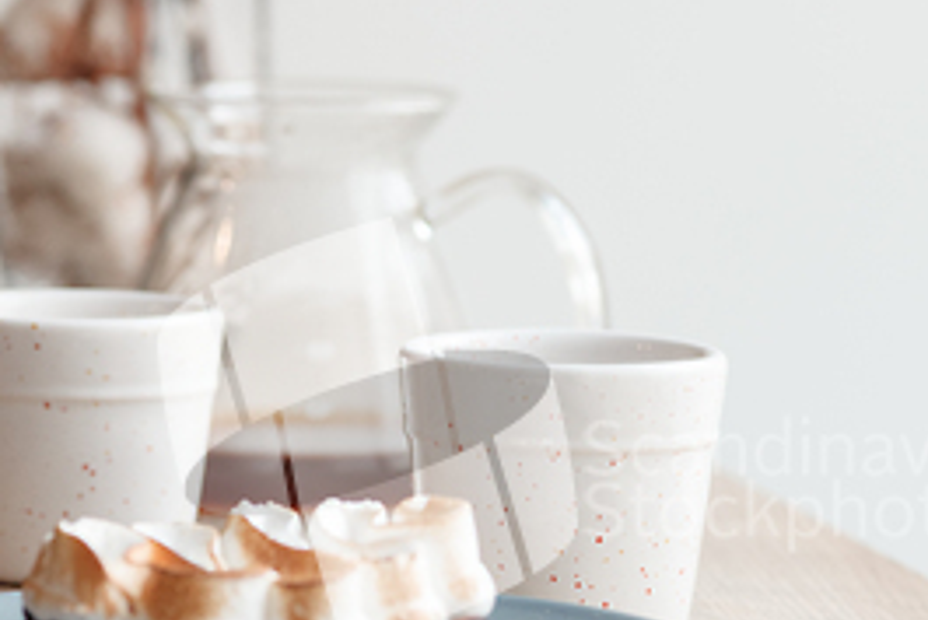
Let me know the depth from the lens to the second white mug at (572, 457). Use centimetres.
72.0 centimetres.
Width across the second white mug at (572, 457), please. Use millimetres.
73 millimetres.
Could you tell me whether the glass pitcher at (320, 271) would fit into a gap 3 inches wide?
No.
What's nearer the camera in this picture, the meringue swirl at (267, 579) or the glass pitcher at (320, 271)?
The meringue swirl.
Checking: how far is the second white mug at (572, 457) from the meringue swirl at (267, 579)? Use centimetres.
15.3 centimetres.
